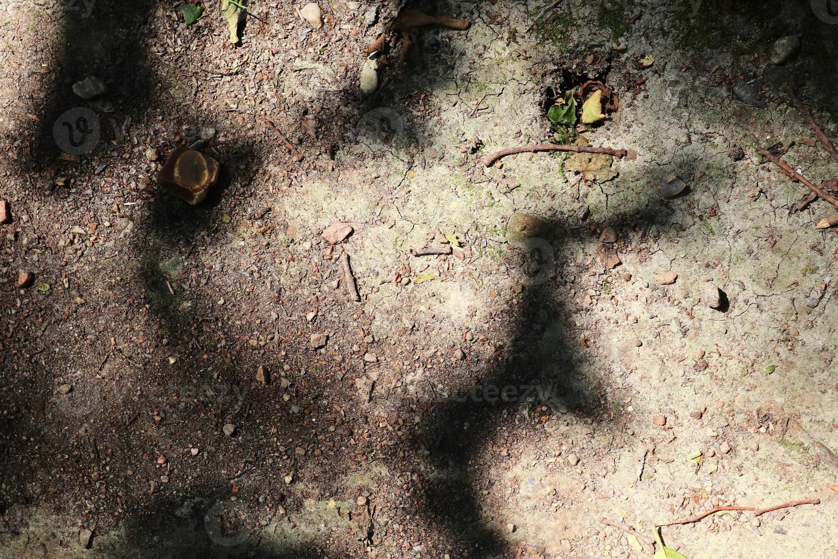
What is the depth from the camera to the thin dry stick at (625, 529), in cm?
233.2
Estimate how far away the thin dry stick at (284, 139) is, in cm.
234.2
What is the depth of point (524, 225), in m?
2.309
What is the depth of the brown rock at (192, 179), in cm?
227.3
